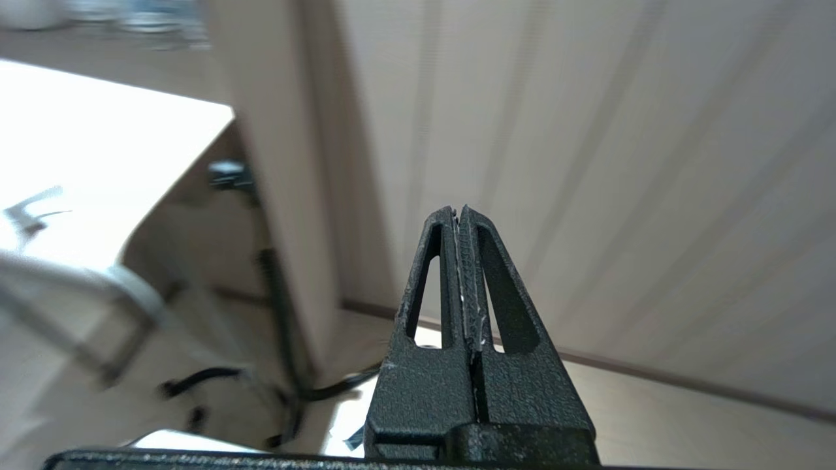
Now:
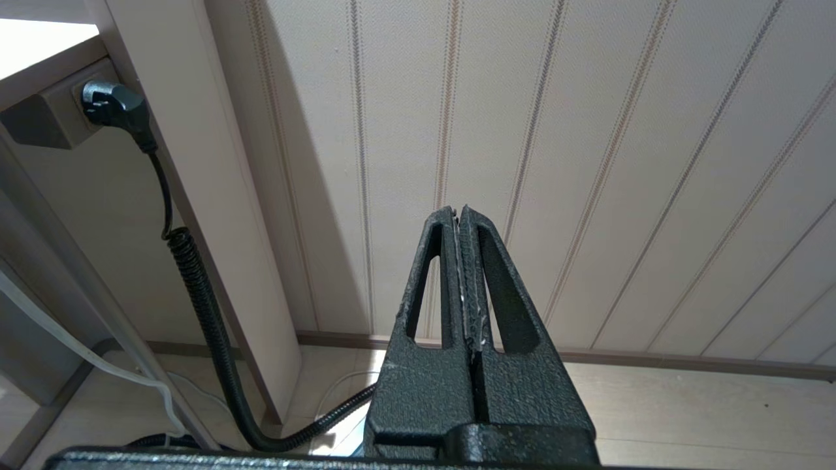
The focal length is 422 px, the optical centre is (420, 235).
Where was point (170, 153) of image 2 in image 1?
[266, 197]
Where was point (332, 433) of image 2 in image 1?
[358, 390]
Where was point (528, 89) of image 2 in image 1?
[575, 158]
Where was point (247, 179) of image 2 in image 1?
[317, 190]
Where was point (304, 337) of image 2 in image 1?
[347, 305]
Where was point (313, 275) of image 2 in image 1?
[362, 260]
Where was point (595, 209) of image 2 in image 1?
[620, 257]
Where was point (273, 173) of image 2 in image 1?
[339, 182]
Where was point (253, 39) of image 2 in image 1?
[336, 82]
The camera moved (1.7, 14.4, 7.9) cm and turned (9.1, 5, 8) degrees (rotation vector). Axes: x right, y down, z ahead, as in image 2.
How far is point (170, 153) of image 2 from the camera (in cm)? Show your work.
Same point in image 1: (266, 197)
Lens distortion: small
Without the rotation = (266, 197) rotated by (-9.1, -5, -8) degrees = (223, 289)
Disparity in y = 289 - 153 = 136 px
Pixels from centre = 289 - 235 = 54 px
Depth = (focal length × move down - pixels from centre × move ahead) / disparity = (422 × 14.4 - 54 × 7.9) / 136 = (6076.8 - 426.6) / 136 = 5650.2 / 136 = 41.5 cm
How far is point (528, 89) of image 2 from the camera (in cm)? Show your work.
Same point in image 1: (575, 158)
Lens distortion: small
Without the rotation = (575, 158) rotated by (-9.1, -5, -8) degrees = (525, 210)
Disparity in y = 210 - 89 = 121 px
Pixels from centre = 210 - 235 = -25 px
Depth = (focal length × move down - pixels from centre × move ahead) / disparity = (422 × 14.4 - (-25) × 7.9) / 121 = (6076.8 - (-197.5)) / 121 = 6274.3 / 121 = 51.9 cm
